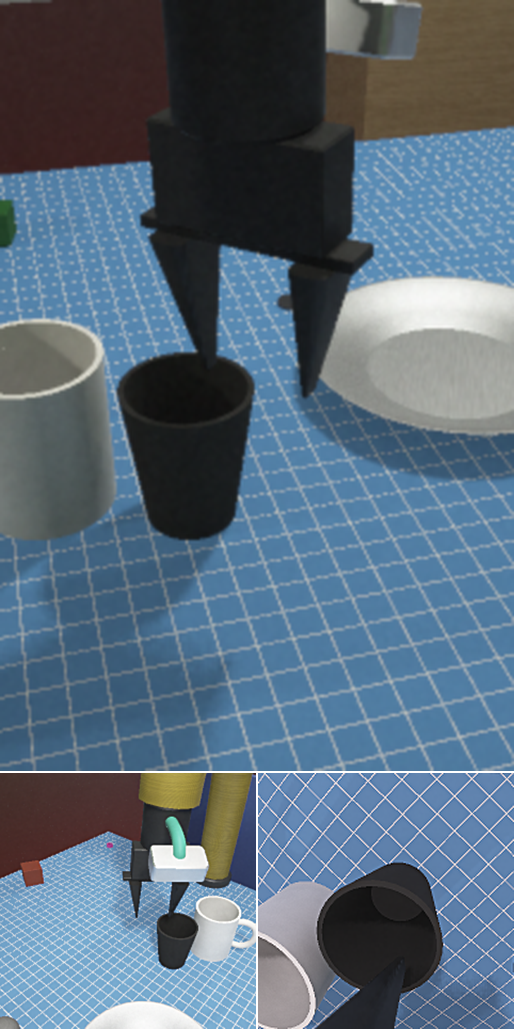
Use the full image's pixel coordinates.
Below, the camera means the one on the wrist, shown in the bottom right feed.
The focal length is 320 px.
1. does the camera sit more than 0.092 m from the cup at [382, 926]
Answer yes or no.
yes
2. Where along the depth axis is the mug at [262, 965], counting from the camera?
I'd estimate 23.4 cm.
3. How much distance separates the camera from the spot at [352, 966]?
Roughly 18.5 cm from the viewpoint.
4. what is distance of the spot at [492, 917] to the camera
The spot at [492, 917] sits about 22.8 cm away.
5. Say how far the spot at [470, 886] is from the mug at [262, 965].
Close to 16.7 cm.
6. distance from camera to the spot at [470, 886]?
Approximately 22.3 cm.
